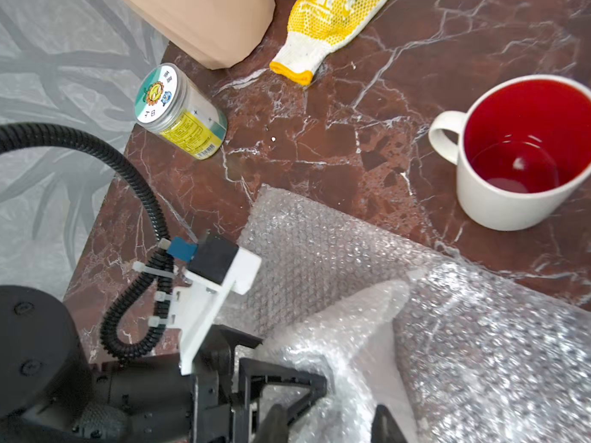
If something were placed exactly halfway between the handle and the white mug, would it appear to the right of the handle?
Yes
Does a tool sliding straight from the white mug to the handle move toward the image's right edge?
No
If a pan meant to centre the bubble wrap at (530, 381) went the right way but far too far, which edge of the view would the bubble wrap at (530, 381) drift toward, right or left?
Left
